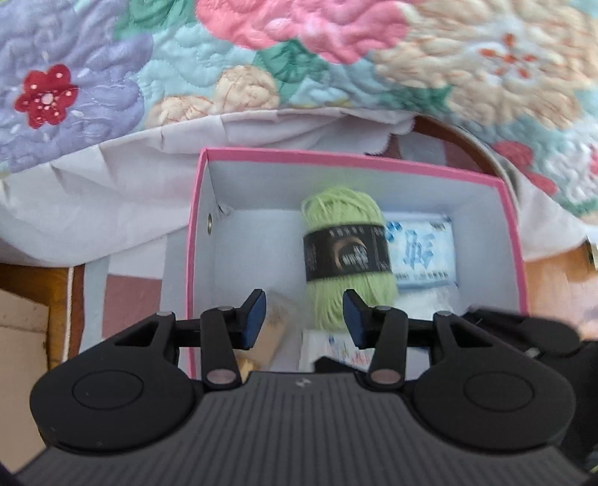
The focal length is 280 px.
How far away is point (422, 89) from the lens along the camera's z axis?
17.3 cm

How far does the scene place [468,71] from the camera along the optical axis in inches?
5.48

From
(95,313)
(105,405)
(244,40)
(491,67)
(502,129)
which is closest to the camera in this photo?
(105,405)

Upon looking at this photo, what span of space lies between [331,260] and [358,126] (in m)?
0.14

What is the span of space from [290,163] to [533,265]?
18.73 inches

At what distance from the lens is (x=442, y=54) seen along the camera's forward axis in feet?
0.44

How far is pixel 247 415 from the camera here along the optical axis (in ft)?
0.15

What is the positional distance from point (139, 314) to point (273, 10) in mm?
287

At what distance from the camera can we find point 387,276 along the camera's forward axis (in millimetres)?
226

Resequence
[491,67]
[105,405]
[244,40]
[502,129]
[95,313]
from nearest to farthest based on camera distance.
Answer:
[105,405] → [491,67] → [244,40] → [502,129] → [95,313]

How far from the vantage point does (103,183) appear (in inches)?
7.43

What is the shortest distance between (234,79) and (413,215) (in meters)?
0.23

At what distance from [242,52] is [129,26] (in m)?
0.09

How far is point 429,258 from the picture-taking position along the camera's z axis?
29.2cm

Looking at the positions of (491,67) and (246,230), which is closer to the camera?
(491,67)

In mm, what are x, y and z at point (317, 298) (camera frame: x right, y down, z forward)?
(13, 55, 223)

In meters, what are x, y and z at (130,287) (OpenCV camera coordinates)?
(-0.176, 0.058, 0.244)

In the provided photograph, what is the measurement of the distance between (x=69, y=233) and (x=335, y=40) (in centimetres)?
27.7

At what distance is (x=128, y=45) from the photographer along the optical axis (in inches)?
4.92

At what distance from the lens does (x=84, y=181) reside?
6.94 inches

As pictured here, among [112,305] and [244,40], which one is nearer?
[244,40]

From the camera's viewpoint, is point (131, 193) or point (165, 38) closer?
point (165, 38)

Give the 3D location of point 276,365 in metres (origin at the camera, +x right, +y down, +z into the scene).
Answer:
(-0.025, 0.127, 0.243)
